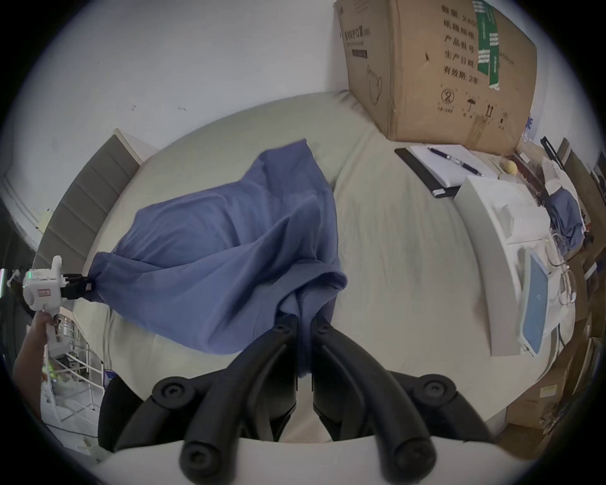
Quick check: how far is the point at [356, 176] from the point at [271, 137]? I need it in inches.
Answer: The distance of the point at [356, 176] from the point at [271, 137] is about 12.1 in.
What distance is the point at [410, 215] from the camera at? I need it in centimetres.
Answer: The camera is separated from the point at [410, 215] by 25.6 cm.
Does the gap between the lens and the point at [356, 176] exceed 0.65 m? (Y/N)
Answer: N
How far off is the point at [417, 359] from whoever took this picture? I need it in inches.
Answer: In camera coordinates, the point at [417, 359] has a depth of 6.2 in.
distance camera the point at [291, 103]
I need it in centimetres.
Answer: The point at [291, 103] lies at roughly 63.6 cm from the camera.
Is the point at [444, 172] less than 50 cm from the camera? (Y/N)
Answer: Y
